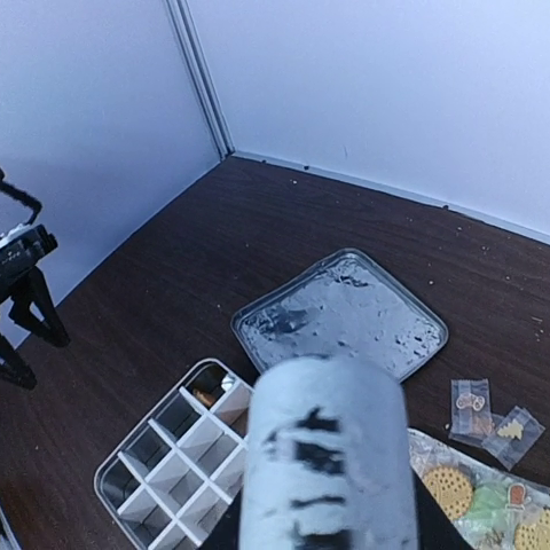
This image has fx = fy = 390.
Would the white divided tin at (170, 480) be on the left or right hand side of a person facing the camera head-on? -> right
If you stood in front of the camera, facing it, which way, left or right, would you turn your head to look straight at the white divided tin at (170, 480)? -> right
